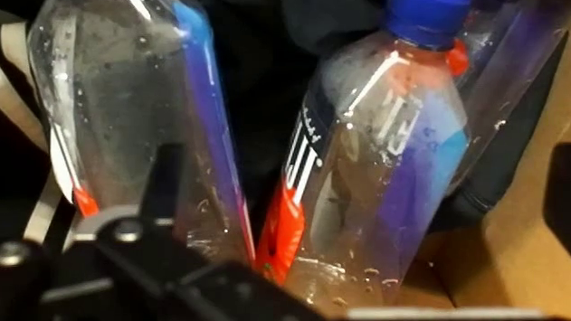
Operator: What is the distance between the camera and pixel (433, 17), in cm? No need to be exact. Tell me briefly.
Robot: Depth: 25 cm.
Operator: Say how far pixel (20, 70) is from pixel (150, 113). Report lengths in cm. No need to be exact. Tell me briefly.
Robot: approx 8 cm
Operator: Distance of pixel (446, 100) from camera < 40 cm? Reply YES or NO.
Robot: YES.
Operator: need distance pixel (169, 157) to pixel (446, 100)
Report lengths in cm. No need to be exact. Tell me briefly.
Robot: Approximately 16 cm.
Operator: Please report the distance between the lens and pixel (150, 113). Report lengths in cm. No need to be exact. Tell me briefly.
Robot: I'd estimate 23 cm.
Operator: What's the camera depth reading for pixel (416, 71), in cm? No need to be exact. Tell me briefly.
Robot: About 27 cm.
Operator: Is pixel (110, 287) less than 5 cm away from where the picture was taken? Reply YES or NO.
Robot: NO.
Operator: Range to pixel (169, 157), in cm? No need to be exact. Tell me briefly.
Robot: It's roughly 14 cm from the lens.
